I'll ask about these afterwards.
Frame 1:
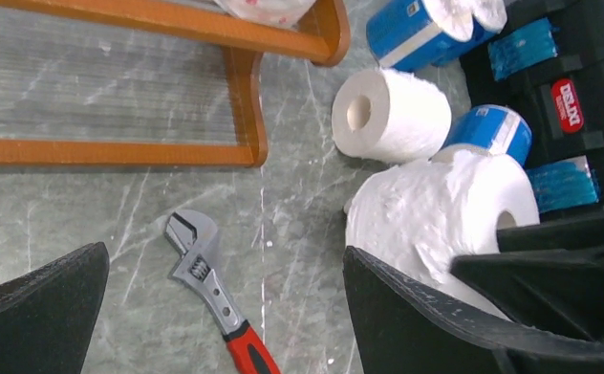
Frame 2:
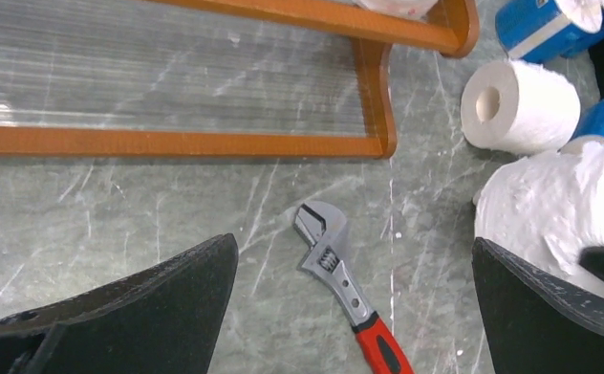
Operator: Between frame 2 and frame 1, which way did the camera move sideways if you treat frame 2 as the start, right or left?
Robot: Right.
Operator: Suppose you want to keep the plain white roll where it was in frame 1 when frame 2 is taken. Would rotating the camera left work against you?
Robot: Yes.
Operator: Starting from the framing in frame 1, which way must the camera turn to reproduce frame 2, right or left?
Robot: Left.
